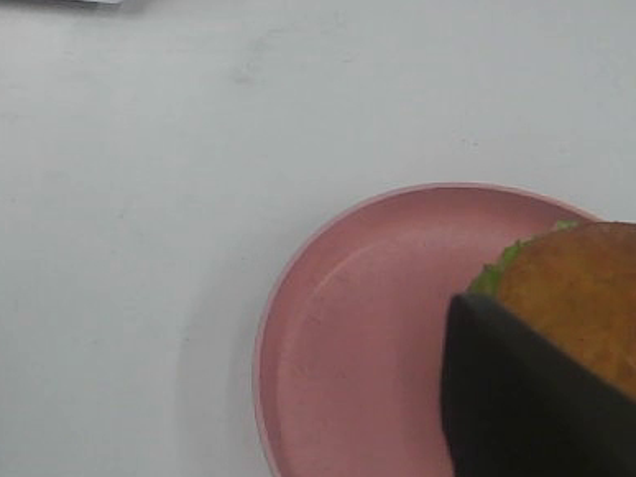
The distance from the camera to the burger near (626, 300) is 11.3 inches.
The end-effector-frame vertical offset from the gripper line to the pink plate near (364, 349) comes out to 5.8 inches down.
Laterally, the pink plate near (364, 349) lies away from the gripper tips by 2.8 inches right.
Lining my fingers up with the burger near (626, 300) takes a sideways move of 5.7 inches right.
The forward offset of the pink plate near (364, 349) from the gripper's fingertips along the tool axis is 8.1 inches.
